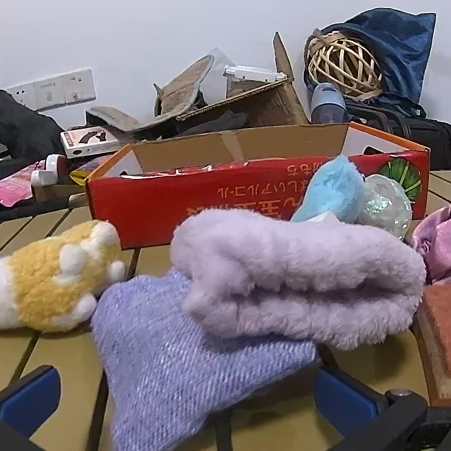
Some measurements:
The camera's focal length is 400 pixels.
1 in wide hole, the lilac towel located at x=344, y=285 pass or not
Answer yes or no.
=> No.
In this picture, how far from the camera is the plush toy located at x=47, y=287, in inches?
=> 9.2 in.
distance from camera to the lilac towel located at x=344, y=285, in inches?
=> 5.4 in.
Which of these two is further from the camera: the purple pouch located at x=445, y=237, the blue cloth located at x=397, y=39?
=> The blue cloth.
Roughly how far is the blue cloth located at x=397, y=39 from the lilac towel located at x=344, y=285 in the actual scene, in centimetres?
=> 98.7 cm.
